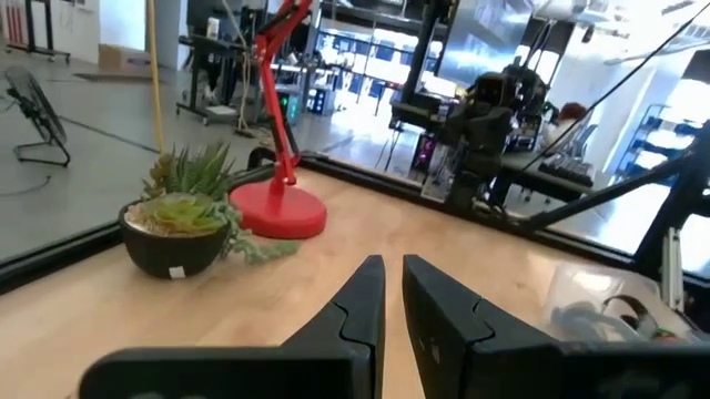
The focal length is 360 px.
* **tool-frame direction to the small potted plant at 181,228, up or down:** down
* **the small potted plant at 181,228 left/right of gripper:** left
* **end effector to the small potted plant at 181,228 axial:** 0.206 metres
